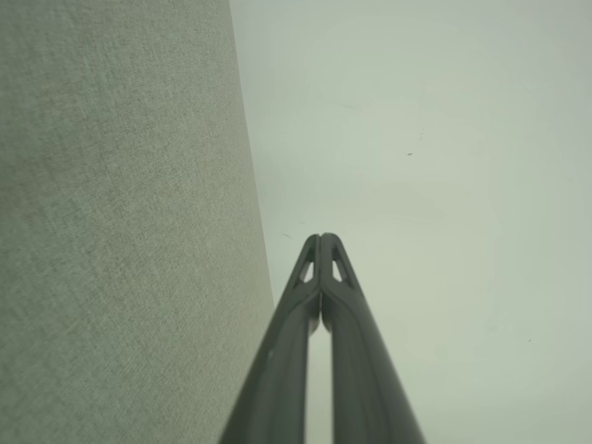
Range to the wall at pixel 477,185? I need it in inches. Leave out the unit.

19.1

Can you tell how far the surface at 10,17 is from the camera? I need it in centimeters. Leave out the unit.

13.4

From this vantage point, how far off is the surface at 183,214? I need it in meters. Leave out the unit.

0.267

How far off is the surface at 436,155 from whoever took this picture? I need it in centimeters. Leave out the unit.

48.2

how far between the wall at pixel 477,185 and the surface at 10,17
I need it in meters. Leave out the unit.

0.558

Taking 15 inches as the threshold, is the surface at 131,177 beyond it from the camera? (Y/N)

N

